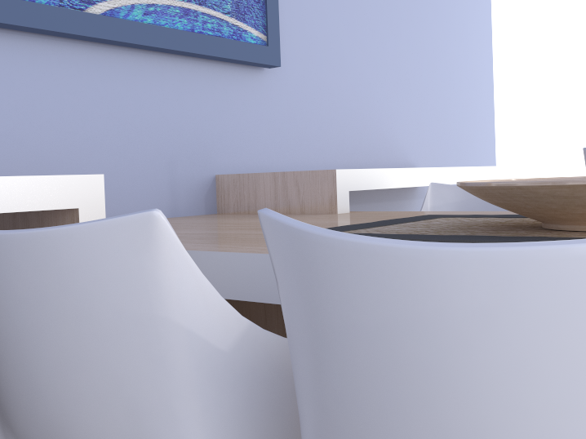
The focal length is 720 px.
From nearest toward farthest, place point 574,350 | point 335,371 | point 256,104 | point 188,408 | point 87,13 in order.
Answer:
1. point 574,350
2. point 335,371
3. point 188,408
4. point 87,13
5. point 256,104

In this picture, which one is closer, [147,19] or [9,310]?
[9,310]

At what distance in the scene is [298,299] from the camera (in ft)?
2.03

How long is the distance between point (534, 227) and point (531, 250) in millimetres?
836

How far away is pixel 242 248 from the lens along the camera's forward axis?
1.07 m

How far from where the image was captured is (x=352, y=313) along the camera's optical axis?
0.55 meters

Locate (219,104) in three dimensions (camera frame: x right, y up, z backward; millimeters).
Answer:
(-232, 364, -2271)

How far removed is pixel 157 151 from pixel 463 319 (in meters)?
1.69

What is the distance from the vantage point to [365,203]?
115 inches

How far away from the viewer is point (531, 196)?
41.0 inches

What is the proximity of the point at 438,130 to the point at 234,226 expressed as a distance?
2052 millimetres

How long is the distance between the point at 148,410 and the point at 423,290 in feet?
1.39

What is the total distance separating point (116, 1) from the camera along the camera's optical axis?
1874 mm

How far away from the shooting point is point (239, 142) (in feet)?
7.69

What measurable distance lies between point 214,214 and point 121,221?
149cm

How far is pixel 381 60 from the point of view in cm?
303

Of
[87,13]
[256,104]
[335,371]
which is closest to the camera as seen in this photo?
[335,371]

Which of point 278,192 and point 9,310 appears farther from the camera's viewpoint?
point 278,192

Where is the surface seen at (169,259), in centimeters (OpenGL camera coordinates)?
(-13, -4, -76)

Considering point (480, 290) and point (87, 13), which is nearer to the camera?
point (480, 290)

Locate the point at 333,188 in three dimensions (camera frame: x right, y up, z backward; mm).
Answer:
(111, 86, -1983)

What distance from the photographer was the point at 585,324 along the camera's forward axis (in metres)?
0.44

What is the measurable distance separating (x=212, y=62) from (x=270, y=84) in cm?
28
